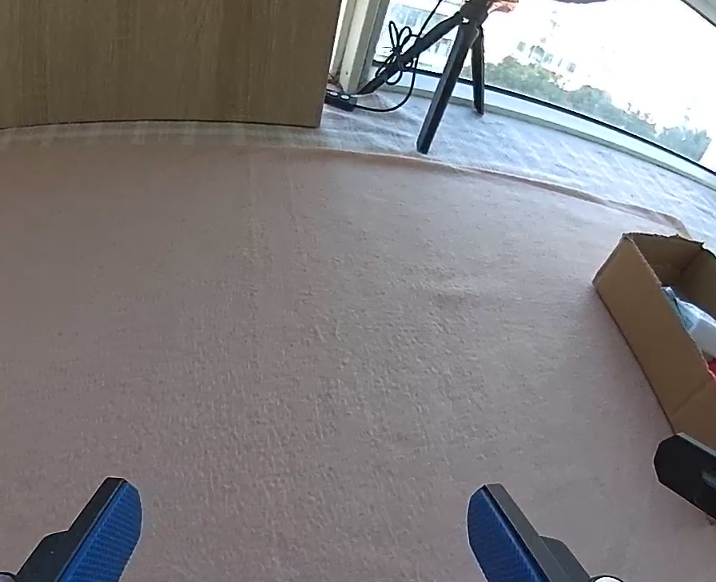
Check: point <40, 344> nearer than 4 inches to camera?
No
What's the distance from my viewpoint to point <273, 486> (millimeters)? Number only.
237
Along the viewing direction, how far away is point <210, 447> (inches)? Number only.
9.6
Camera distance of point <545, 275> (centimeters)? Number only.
42.6
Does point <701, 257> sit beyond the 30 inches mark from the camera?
No
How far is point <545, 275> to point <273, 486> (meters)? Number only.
0.309
